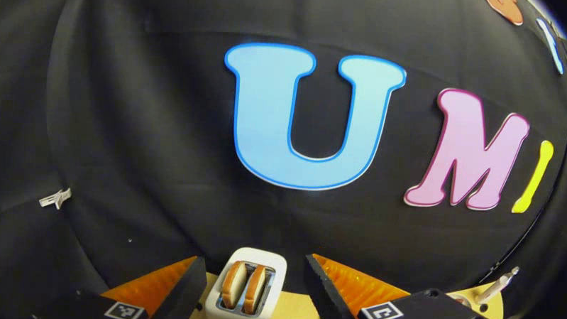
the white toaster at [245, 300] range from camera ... 339 millimetres.
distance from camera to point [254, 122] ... 426 millimetres.
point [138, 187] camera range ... 492 millimetres.
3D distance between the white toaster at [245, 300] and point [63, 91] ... 698 millimetres.
